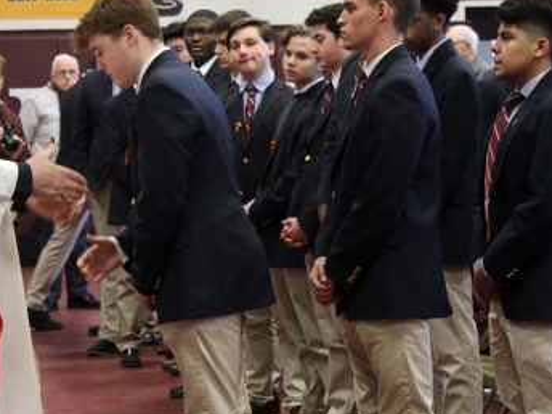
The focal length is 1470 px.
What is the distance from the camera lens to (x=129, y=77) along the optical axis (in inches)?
190

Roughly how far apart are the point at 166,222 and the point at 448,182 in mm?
1490

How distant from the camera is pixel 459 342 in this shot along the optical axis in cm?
576

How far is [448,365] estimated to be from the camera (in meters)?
5.77

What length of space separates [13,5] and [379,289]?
9803 mm

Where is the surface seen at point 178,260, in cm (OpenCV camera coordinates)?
(-31, 17, 465)

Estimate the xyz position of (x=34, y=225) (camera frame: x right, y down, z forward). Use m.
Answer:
(-2.10, 0.16, 12.79)

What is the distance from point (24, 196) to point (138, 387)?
13.2ft

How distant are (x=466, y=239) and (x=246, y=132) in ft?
7.95

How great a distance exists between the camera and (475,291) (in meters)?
5.15

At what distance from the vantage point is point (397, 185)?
4662 mm

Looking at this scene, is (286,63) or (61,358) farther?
(61,358)

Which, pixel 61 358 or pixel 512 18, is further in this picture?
pixel 61 358

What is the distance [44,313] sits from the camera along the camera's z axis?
410 inches

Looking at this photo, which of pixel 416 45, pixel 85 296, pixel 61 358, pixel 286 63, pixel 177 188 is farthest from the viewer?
pixel 85 296

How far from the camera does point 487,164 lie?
514 cm

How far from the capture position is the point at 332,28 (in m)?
6.83

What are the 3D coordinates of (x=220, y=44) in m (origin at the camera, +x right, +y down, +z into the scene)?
(-0.33, -0.96, 8.71)

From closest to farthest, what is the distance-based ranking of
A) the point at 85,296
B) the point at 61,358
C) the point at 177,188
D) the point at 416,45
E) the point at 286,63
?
the point at 177,188, the point at 416,45, the point at 286,63, the point at 61,358, the point at 85,296

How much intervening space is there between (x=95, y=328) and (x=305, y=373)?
10.3ft

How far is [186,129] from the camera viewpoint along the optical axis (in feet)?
15.1

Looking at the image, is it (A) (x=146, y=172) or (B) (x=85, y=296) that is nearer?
(A) (x=146, y=172)

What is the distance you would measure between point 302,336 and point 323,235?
2.55 m
